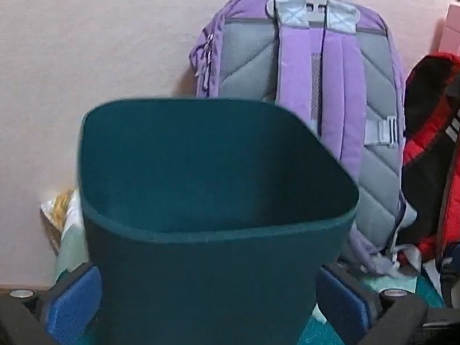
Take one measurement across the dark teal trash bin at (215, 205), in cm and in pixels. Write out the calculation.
Physical size ≈ 18.8 cm
Edge pixels: (88, 245), (342, 245)
Apparent size = 342 − 88 = 254 px
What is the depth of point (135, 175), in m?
0.476
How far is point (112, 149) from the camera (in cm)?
44.6
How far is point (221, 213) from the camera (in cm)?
52.5
